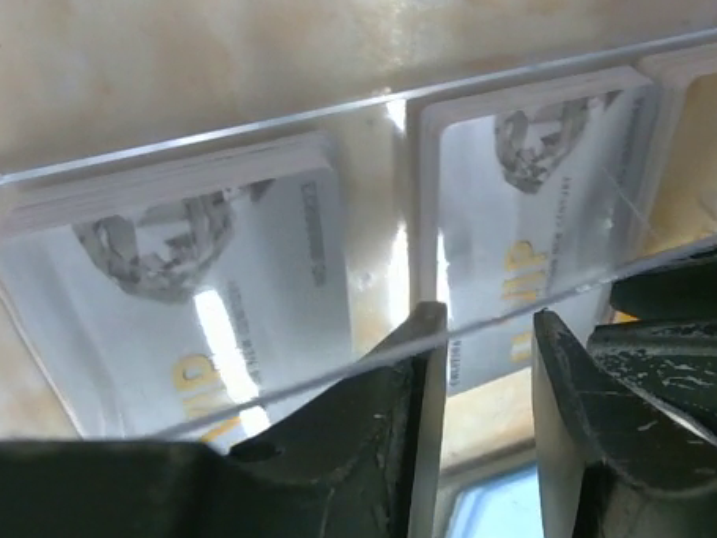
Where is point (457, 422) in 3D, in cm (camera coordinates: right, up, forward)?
(3.3, -5.0, 22.4)

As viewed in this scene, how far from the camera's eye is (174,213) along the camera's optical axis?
0.387 ft

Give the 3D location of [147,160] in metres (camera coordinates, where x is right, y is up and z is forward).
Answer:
(-0.036, 0.019, 0.127)

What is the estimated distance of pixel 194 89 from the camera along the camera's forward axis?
0.403 ft

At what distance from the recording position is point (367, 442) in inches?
3.08

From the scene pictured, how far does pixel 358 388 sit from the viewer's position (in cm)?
9.9

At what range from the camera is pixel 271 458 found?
0.074 meters

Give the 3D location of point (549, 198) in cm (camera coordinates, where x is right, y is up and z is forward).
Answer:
(4.4, 1.6, 15.1)

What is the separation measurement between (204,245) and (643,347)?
0.092m

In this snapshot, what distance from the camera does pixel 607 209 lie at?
0.524 ft

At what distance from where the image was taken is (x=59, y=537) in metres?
0.034

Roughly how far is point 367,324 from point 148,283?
0.064m

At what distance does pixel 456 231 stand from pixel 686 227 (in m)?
0.070

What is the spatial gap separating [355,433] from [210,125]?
0.069m

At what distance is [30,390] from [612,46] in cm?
14.4

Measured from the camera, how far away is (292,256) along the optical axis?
13.2 cm

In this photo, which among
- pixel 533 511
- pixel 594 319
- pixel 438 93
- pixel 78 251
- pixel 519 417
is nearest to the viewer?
pixel 78 251

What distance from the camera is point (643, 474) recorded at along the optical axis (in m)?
0.061

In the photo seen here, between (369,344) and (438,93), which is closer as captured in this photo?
(438,93)

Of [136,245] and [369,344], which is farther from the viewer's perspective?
[369,344]

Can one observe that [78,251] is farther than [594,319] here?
No

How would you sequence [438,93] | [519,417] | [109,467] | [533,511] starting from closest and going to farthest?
[109,467], [438,93], [519,417], [533,511]

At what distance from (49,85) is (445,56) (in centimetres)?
6.9
